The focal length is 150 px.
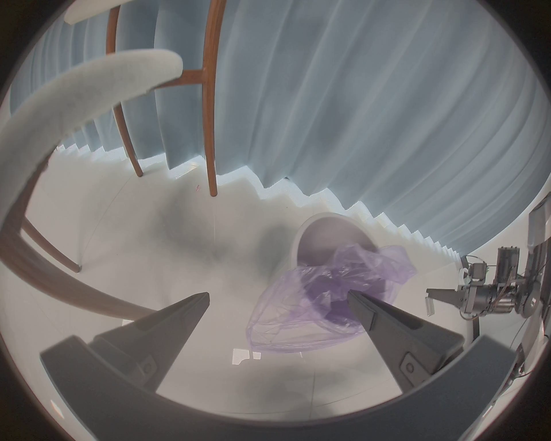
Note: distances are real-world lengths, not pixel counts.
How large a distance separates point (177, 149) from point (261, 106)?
339mm

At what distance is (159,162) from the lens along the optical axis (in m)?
0.52

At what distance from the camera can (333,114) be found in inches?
14.88

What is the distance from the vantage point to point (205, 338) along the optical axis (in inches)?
11.62

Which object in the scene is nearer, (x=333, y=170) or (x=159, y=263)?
(x=159, y=263)

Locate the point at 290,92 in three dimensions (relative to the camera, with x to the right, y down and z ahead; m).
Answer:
(0.041, -0.336, 0.315)

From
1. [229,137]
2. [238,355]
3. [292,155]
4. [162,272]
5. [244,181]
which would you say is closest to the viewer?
[238,355]

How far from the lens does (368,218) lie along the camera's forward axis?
0.73 metres

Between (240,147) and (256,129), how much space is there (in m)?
0.09

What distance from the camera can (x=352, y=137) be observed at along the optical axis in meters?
0.40

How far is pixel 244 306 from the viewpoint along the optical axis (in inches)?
14.58

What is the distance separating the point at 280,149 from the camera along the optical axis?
44.4 cm

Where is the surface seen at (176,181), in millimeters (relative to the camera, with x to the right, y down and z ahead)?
(-386, -157, 511)

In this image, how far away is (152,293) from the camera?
30.5 centimetres

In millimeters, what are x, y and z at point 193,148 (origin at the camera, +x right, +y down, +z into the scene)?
(-327, -291, 515)

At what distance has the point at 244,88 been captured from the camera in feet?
1.09

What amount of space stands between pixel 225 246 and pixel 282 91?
489mm

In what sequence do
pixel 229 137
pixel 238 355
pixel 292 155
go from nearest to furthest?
pixel 238 355 → pixel 229 137 → pixel 292 155

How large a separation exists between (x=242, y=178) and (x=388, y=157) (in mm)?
570

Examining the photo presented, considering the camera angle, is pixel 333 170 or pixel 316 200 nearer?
pixel 333 170

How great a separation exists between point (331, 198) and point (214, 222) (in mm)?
554

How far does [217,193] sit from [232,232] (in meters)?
0.17

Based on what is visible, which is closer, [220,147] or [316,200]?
[220,147]
